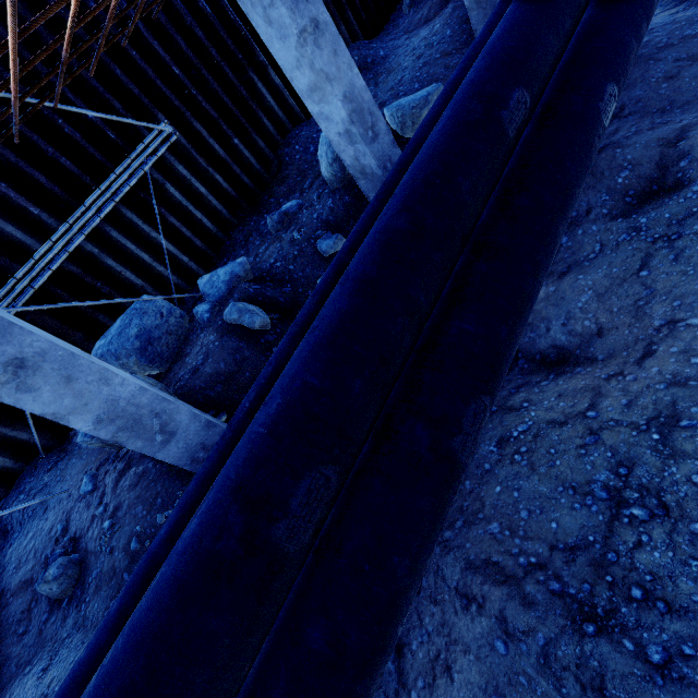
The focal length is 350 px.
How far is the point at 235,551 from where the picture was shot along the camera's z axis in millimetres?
1695

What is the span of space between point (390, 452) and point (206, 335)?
4.57m

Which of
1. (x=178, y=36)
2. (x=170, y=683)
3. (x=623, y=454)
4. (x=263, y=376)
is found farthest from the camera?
(x=178, y=36)

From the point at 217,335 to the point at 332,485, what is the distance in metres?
4.43

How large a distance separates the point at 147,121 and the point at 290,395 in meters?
8.04

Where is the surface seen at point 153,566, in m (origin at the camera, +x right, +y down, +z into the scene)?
(-1.62, 1.80, 2.88)

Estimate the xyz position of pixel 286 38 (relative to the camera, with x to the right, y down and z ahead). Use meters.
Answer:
(-0.78, -3.87, 4.36)

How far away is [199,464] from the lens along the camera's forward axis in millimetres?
4141

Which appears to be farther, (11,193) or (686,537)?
(11,193)

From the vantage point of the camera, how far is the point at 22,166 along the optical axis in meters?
5.89

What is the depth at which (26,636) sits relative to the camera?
15.1 feet

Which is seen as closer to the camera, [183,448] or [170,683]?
[170,683]

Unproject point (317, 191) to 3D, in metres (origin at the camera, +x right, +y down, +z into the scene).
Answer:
(-0.64, -3.23, 7.16)

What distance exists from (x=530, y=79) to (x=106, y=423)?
192 inches

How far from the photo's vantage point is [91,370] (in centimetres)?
329

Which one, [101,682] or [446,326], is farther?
[446,326]

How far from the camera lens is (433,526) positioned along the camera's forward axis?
207 centimetres

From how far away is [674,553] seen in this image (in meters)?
2.10

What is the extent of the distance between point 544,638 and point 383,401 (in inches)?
70.5

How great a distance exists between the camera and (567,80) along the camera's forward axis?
3.24m

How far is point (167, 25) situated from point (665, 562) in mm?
10711

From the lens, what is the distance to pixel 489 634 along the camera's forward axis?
2.33m

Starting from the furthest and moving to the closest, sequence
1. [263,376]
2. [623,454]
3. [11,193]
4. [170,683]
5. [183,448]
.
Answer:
[11,193] > [183,448] > [263,376] > [623,454] > [170,683]
